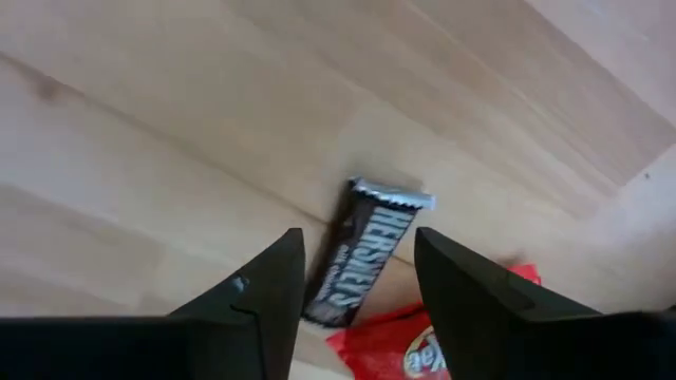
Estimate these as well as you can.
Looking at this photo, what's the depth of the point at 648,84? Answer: ~10.9 cm.
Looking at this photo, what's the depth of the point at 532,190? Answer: ~12.9 cm.
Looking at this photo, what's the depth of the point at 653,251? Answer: ~14.5 cm.
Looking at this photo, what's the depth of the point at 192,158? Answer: ~12.1 cm.
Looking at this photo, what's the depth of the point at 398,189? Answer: ~12.6 cm.
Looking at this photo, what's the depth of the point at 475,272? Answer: ~7.5 cm.
